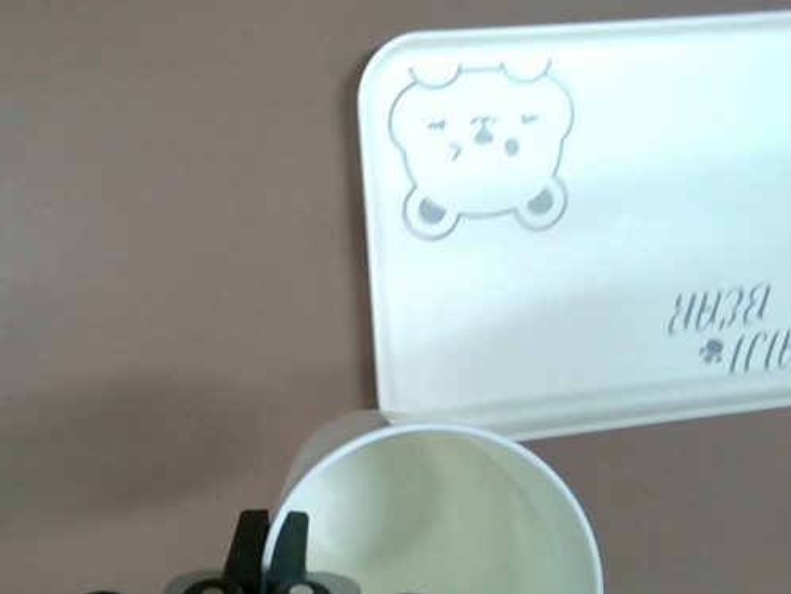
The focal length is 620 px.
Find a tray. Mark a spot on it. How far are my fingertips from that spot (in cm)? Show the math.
Where the fingertips would meet: pixel (271, 568), depth ≈ 16.4 cm
Tray: pixel (588, 192), depth ≈ 34.2 cm
Forward = object depth - fingertip depth = 34.2 - 16.4 = 17.8 cm
Right of the fingertips ≈ 16.6 cm
Down from the fingertips ≈ -14.2 cm
Total distance = sqrt(forward^2 + right^2 + down^2) = sqrt(17.8^2 + 16.6^2 + (-14.2)^2) = 28.2 cm
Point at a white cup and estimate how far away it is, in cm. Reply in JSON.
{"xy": [443, 512], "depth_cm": 21.0}
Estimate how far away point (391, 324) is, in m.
0.339
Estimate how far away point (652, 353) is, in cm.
36.2
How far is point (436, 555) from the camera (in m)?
0.209
